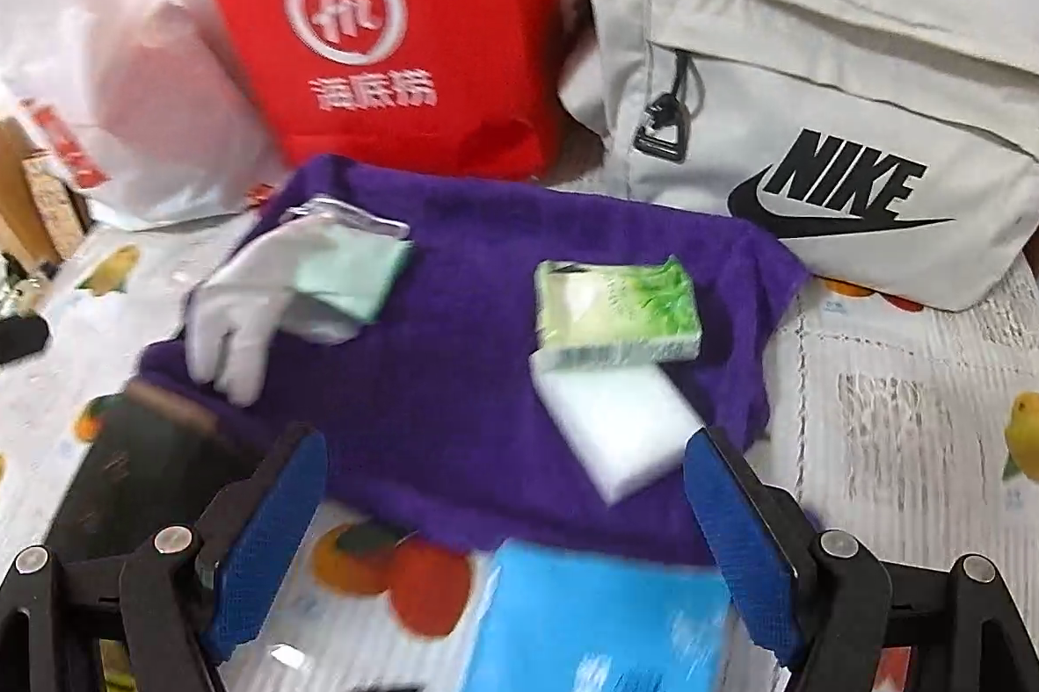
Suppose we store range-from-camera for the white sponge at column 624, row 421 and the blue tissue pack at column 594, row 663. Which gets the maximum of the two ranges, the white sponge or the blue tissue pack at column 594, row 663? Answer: the white sponge
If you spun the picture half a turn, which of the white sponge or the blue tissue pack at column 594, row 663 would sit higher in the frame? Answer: the blue tissue pack
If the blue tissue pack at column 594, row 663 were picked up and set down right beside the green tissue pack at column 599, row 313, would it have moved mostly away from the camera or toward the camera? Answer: away from the camera
